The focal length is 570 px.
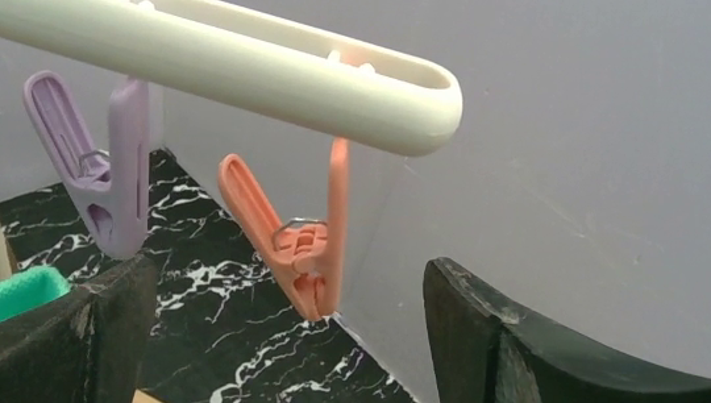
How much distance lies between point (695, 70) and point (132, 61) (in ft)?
1.135

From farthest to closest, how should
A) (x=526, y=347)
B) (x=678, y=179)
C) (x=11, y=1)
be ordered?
(x=678, y=179)
(x=11, y=1)
(x=526, y=347)

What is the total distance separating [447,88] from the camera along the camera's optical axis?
5.20 inches

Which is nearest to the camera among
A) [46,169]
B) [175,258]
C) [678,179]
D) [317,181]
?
[678,179]

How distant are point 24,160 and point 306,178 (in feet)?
1.266

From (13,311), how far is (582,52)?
1.222ft

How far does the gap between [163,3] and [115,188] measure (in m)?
0.051

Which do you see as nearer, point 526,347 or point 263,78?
point 526,347

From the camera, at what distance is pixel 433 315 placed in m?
0.138

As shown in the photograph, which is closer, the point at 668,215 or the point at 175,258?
the point at 668,215

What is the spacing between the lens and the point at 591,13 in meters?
0.386

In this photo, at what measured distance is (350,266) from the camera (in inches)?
25.11

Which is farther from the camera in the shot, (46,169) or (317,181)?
(46,169)

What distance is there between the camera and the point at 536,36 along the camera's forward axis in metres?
0.416

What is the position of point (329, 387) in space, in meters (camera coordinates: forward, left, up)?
(0.608, 0.028, -0.199)

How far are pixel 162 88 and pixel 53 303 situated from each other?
0.762m

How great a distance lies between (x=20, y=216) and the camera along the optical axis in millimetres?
686

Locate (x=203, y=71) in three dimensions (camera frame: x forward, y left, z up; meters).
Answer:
(0.128, 0.035, 0.030)

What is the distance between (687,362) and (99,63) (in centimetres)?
43.3

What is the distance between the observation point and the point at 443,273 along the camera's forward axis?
0.422 feet

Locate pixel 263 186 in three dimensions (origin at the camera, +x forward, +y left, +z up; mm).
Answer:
(705, 115, 19)

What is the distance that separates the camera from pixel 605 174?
413 mm

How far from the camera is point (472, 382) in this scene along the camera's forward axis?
106 millimetres
